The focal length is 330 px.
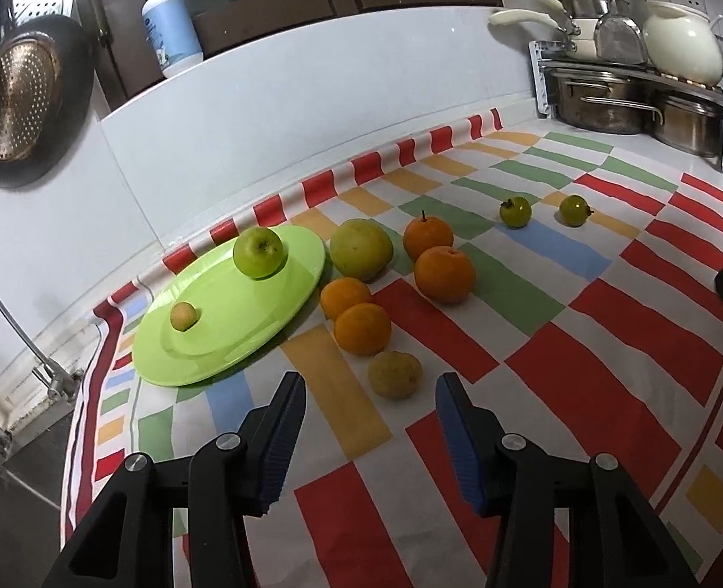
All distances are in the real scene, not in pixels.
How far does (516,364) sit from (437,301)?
0.247 feet

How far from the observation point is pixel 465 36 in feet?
1.347

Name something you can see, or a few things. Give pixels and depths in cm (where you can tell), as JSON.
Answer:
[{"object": "green apple", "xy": [259, 252], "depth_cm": 29.1}, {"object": "faucet", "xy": [5, 307]}, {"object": "white kettle", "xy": [683, 40]}, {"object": "green plate", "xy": [246, 329], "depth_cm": 26.1}, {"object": "small yellowish fruit", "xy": [395, 373], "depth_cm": 16.6}, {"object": "checked cloth", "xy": [613, 339], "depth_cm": 15.3}]

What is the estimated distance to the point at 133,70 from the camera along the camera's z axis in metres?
0.294

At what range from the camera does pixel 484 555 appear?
0.098 meters

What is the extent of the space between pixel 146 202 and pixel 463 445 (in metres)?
0.437

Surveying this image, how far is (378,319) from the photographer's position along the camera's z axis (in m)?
0.198

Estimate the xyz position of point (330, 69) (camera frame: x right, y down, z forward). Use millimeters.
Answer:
(-44, -304, 369)

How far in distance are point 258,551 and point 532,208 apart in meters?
0.346

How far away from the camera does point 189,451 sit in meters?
0.179

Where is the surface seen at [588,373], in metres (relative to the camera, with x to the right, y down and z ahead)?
(0.124, 0.044, 0.144)

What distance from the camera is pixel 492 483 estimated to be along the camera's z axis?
2.44 inches

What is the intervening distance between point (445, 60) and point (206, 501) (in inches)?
23.10

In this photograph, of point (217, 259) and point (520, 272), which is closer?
point (520, 272)

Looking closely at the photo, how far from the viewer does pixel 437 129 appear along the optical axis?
1.477ft

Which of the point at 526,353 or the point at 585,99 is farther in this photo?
the point at 585,99

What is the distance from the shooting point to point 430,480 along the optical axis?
0.134 metres

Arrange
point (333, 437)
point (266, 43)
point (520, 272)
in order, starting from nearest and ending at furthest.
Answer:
point (333, 437) < point (520, 272) < point (266, 43)
